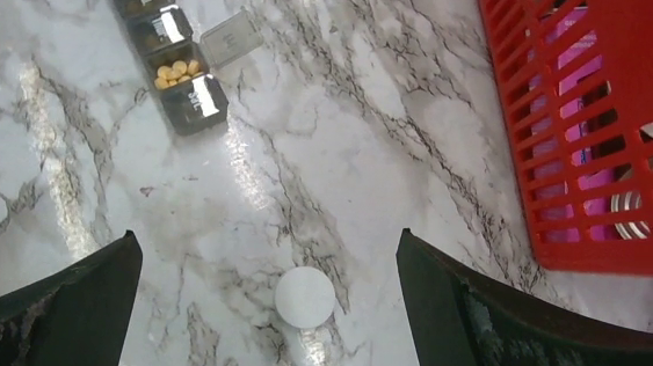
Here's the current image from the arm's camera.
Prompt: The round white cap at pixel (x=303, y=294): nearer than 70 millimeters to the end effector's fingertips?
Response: No

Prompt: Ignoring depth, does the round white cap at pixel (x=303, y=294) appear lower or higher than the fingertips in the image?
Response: Lower

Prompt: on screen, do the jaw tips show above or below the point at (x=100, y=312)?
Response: Above

